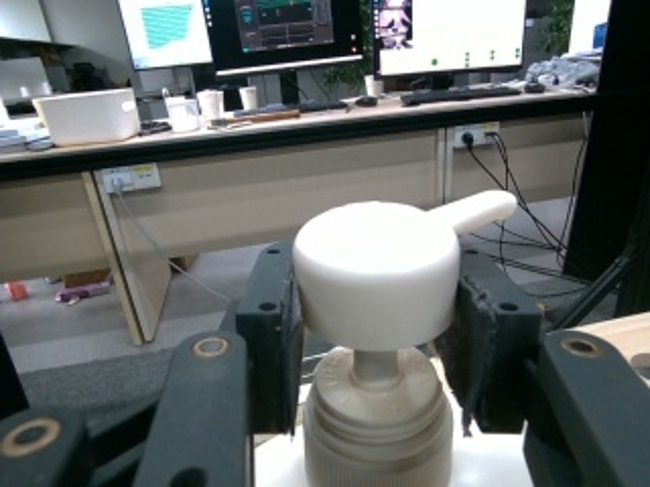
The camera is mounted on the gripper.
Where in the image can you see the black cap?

No black cap in view, so I can't say.

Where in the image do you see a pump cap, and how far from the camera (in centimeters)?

(374,274), 8 cm

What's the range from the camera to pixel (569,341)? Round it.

7 cm

